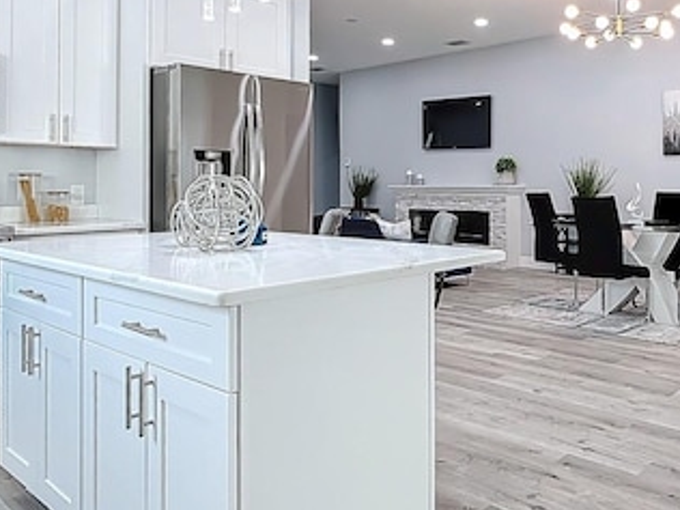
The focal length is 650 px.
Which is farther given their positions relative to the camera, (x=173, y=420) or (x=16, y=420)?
(x=16, y=420)

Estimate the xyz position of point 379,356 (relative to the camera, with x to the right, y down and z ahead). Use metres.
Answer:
(0.11, 0.25, 1.67)

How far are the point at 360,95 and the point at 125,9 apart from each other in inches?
262

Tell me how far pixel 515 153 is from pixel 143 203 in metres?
5.58

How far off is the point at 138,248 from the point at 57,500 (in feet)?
2.58

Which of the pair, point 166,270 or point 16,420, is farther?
point 16,420

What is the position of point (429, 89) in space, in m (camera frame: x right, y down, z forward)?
(1.33, -2.44, 9.36)

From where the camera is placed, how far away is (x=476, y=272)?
7986 mm

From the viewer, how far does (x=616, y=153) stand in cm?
720

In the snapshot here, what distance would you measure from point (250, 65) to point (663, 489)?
137 inches

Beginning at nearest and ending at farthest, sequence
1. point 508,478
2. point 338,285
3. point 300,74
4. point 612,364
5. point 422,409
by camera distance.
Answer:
point 338,285
point 422,409
point 508,478
point 612,364
point 300,74

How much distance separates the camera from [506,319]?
518cm

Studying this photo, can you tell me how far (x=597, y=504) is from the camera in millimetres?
2175

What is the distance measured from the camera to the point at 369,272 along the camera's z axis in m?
1.55

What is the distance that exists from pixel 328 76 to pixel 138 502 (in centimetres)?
1061

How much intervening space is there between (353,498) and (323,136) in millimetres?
10823

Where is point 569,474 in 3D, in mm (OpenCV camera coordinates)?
(877, 835, 2415)

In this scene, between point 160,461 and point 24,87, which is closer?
point 160,461

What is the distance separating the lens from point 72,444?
6.83 feet

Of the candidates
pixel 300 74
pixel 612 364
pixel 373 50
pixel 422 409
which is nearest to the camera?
pixel 422 409

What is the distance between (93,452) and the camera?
196 centimetres

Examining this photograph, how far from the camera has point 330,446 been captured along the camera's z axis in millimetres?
1587

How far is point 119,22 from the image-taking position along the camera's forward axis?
4.11 meters
